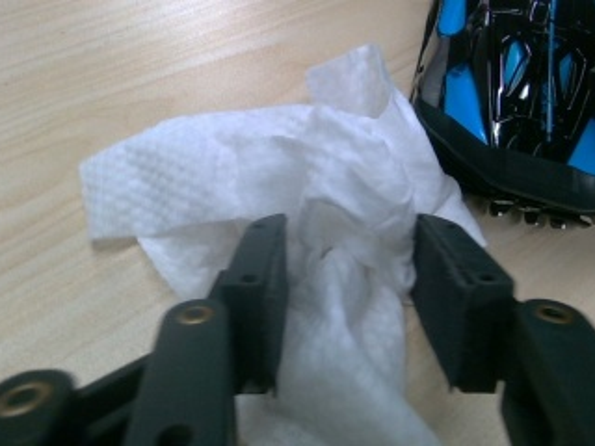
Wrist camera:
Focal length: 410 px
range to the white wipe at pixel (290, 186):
9.6 cm
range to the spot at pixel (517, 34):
11.8 cm
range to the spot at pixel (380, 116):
10.7 cm
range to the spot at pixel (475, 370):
6.8 cm
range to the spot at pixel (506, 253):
11.9 cm
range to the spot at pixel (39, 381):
5.5 cm
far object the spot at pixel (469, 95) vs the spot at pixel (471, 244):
the spot at pixel (469, 95)
